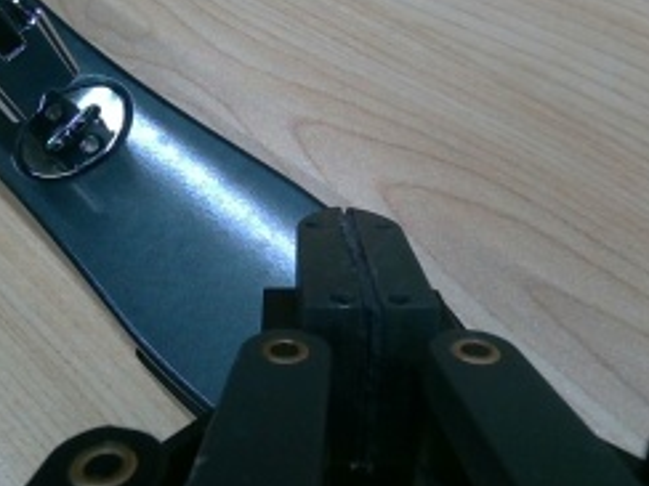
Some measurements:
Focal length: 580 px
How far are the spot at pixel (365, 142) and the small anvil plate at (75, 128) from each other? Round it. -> 0.07 meters.
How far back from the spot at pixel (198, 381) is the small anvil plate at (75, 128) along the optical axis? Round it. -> 0.03 meters.
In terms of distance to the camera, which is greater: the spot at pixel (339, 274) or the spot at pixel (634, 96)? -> The spot at pixel (634, 96).
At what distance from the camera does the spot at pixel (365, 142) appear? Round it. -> 0.14 meters.
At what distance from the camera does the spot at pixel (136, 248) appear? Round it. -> 0.12 meters.
